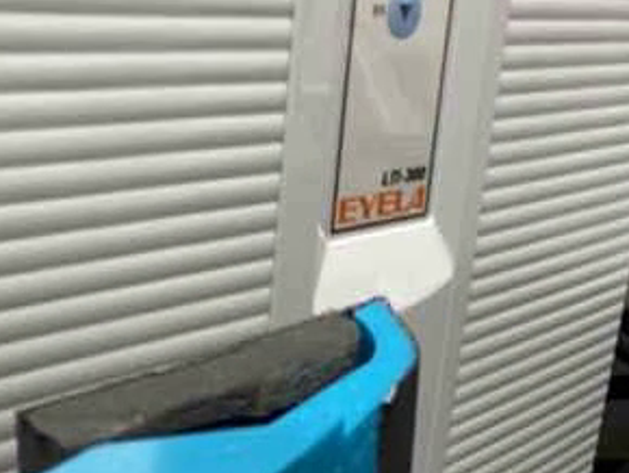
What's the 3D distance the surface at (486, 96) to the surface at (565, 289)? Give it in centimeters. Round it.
Roughly 10 cm.

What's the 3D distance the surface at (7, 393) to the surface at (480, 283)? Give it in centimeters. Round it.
Roughly 16 cm.

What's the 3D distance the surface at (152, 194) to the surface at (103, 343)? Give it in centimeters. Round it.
Roughly 3 cm.

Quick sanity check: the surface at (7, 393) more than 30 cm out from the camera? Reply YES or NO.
NO

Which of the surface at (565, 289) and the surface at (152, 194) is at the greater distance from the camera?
My answer is the surface at (565, 289).

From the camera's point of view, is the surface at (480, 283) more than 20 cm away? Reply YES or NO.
YES

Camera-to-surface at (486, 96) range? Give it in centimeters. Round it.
Approximately 28 cm.

